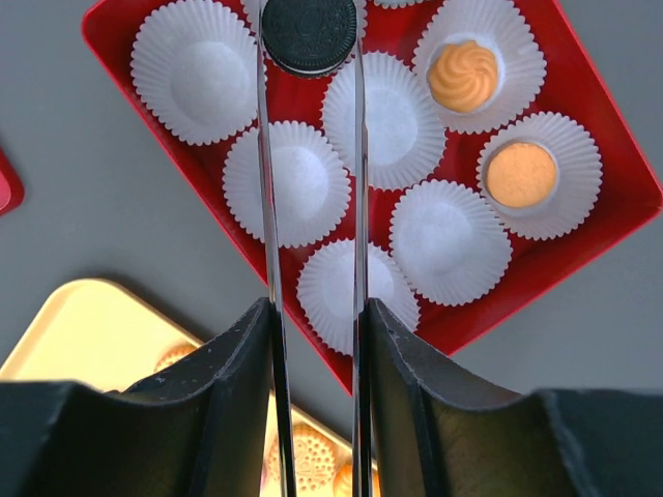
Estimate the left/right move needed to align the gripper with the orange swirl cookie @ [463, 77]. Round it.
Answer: right 8 cm
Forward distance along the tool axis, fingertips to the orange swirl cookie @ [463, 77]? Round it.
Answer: approx. 15 cm
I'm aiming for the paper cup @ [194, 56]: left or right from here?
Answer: left
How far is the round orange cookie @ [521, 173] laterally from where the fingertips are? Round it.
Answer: right 12 cm
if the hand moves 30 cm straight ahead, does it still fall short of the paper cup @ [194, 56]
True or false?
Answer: false
